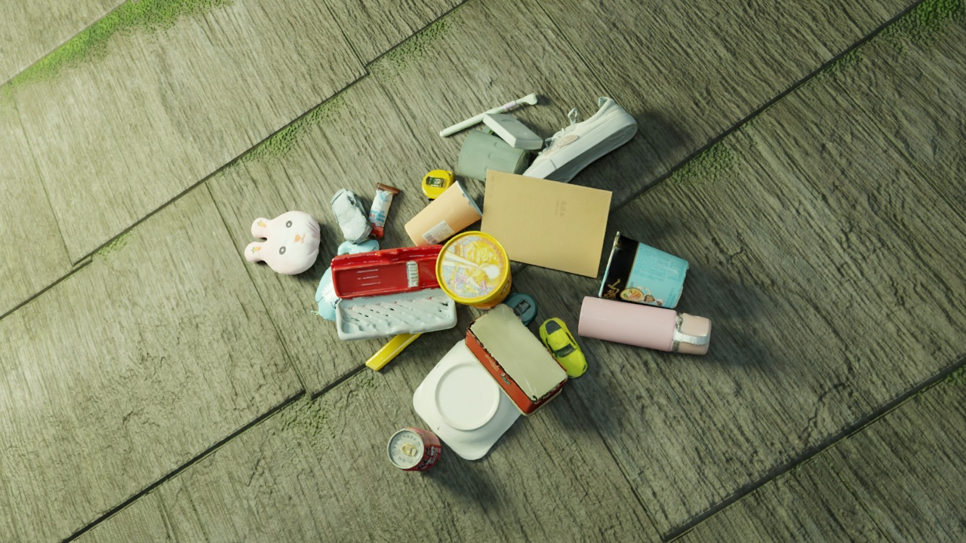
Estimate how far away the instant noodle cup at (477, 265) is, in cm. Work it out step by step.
Edge pixels: (477, 231), (477, 308)
Real span parallel to the image plane ≈ 12.7 cm
Span in the image = 308 - 231 = 77 px
Focal length ≈ 690 px
Depth = focal length × real span / span in the image = 690 × 12.7 / 77 = 113.8 cm
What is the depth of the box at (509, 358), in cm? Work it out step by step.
Edge pixels: (480, 315), (550, 399)
Real span parallel to the image plane ≈ 17.3 cm
Span in the image = √((550 - 480)² + (399 - 315)²) = 109 px
Depth = focal length × real span / span in the image = 690 × 17.3 / 109 = 109.5 cm
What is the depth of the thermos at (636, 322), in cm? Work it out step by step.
Edge pixels: (579, 316), (710, 338)
Real span parallel to the image plane ≈ 20.7 cm
Span in the image = √((710 - 579)² + (338 - 316)²) = 133 px
Depth = focal length × real span / span in the image = 690 × 20.7 / 133 = 107.4 cm
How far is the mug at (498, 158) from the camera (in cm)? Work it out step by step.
Edge pixels: (460, 148), (526, 168)
Real span parallel to the image plane ≈ 12.1 cm
Span in the image = √((526 - 460)² + (168 - 148)²) = 69 px
Depth = focal length × real span / span in the image = 690 × 12.1 / 69 = 121.0 cm
